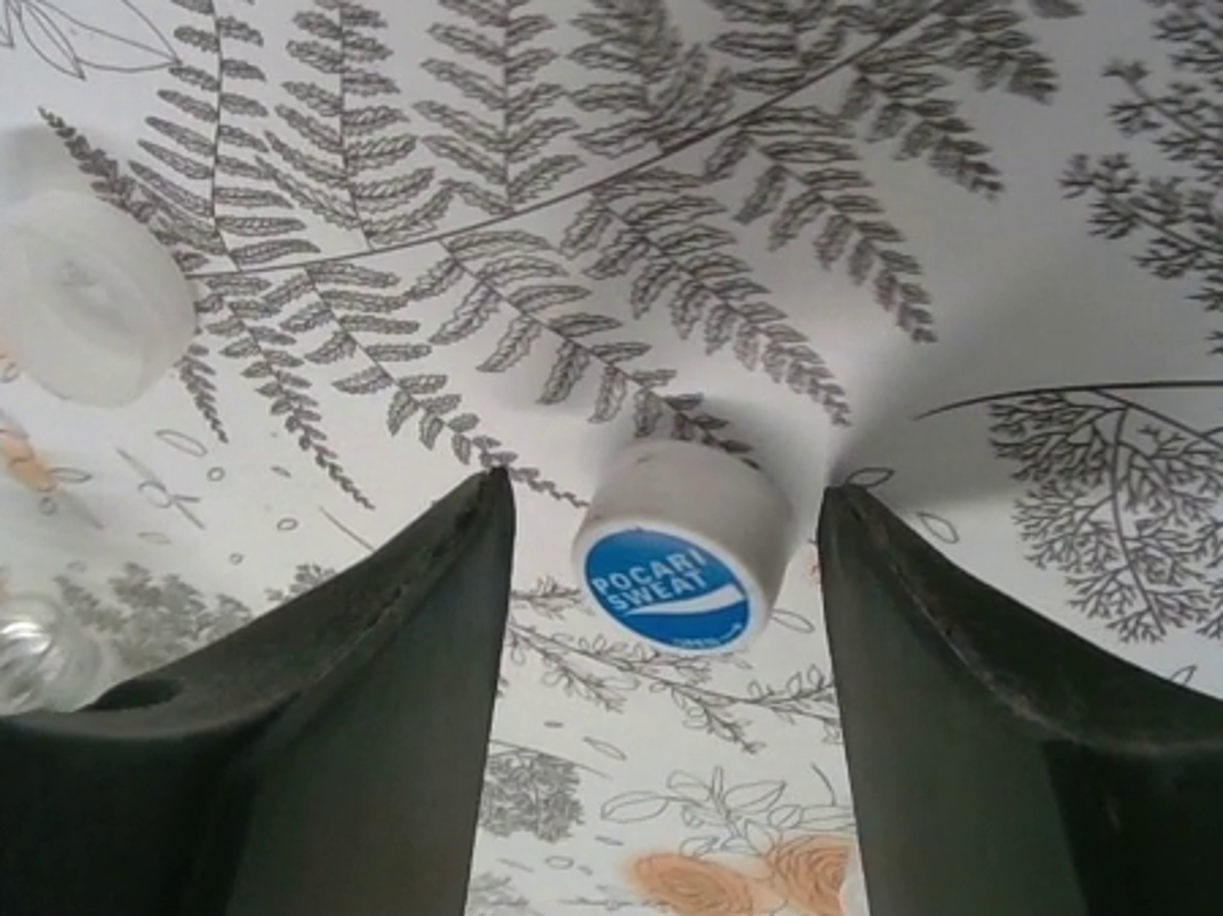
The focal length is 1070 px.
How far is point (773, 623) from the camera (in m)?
0.17
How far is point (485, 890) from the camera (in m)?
0.27
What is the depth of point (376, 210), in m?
0.14
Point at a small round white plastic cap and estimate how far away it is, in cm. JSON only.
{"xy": [82, 297], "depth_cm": 17.1}
